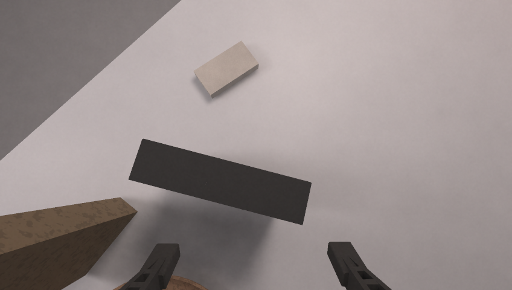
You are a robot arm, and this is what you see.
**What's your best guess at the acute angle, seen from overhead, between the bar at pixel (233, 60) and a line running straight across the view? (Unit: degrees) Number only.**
36

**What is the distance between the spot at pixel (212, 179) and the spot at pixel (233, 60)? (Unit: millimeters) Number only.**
154

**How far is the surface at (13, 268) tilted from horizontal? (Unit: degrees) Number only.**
90

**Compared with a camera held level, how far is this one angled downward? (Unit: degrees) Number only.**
81

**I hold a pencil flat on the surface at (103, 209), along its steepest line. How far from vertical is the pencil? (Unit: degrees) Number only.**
0

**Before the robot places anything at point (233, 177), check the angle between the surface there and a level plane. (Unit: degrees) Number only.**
0

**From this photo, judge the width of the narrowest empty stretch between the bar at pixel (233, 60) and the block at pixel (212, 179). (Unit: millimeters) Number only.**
66

